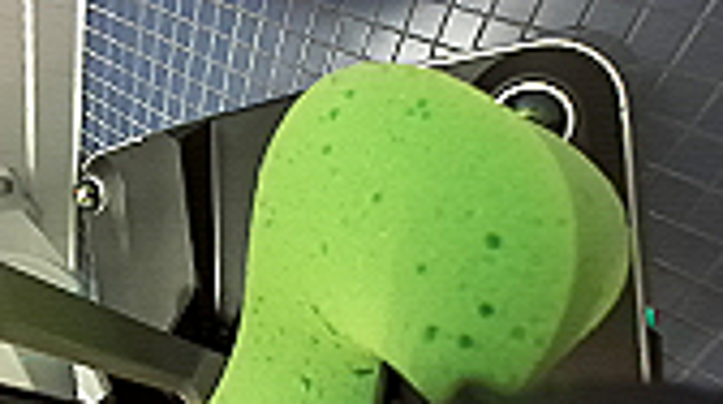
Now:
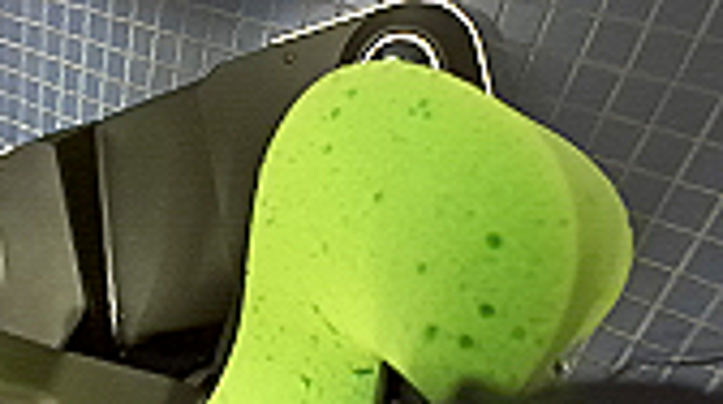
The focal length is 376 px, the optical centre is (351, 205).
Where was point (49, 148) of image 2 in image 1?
[174, 144]
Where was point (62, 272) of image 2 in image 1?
[178, 254]
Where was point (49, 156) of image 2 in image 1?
[174, 152]
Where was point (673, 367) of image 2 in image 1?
out of view
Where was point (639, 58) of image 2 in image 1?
out of view
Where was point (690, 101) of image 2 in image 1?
out of view
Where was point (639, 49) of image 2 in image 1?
out of view
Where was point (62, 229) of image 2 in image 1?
[180, 217]
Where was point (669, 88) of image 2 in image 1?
out of view
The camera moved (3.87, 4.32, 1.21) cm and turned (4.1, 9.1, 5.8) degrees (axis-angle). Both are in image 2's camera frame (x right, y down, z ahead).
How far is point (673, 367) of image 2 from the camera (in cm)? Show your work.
Match in image 1: out of view, so can't triangulate
Estimated depth ≈ 48.6 cm
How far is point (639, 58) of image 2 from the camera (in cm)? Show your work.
Match in image 1: out of view, so can't triangulate
Estimated depth ≈ 43.7 cm
